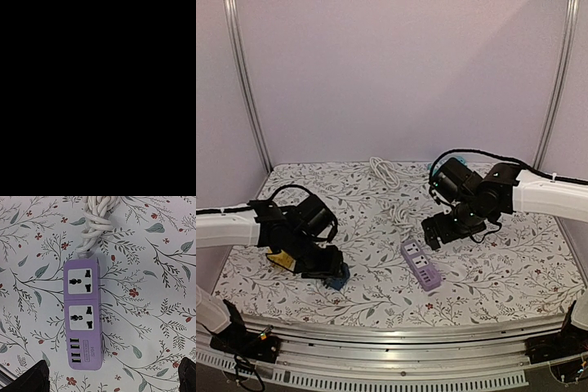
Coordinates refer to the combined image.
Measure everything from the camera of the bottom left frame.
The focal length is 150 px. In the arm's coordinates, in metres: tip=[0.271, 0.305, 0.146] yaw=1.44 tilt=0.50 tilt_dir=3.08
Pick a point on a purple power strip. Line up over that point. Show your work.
Purple power strip: pixel (83, 312)
Going straight down, the gripper lands at: (116, 331)
Gap right in the image ≈ -0.044 m
Gap up in the image ≈ 0.033 m
Image right, in the arm's axes = (cos(yaw), sin(yaw)) = (cos(1.44), sin(1.44)) = (0.130, 0.991)
Image up, in the arm's axes = (-sin(yaw), cos(yaw)) = (-0.991, 0.130)
Move = gap right · image right + gap up · image up = -0.044 · (0.130, 0.991) + 0.033 · (-0.991, 0.130) = (-0.038, -0.039) m
Target = tip + move = (0.271, 0.305) + (-0.038, -0.039) = (0.233, 0.266) m
Distance to move = √((-0.038)² + (-0.039)²) = 0.054 m
Lined up before moving (within 0.02 m)? 0.054 ≥ 0.02, so no
